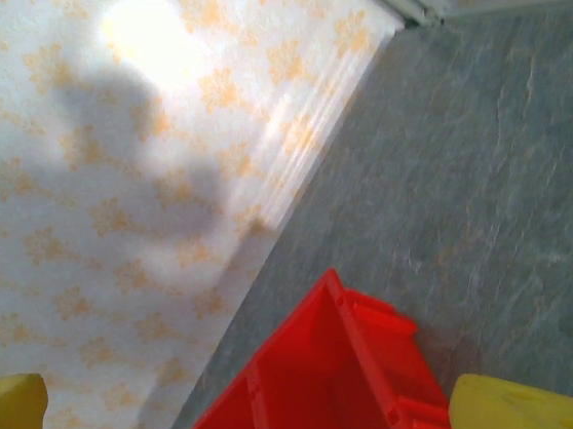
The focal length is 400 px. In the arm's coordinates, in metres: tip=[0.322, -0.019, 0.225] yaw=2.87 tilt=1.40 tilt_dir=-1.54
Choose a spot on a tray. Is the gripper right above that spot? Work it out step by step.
Tray: pixel (327, 412)
Going straight down, the gripper lands: right of the picture
Error right in the picture ≈ -0.190 m
Error up in the picture ≈ 0.098 m
Picture right, in the arm's axes = (cos(yaw), sin(yaw)) = (cos(2.87), sin(2.87)) = (-0.963, 0.268)
Picture up, in the arm's axes = (-sin(yaw), cos(yaw)) = (-0.268, -0.963)
Move = error right × picture right + error up × picture up = -0.190 × (-0.963, 0.268) + 0.098 × (-0.268, -0.963) = (0.157, -0.145) m
New position = tip + move = (0.322, -0.019) + (0.157, -0.145) = (0.479, -0.164) m
Length of the move = √(0.157² + (-0.145)²) = 0.214 m
Lined up (within 0.02 m)? 0.214 ≥ 0.02, so no
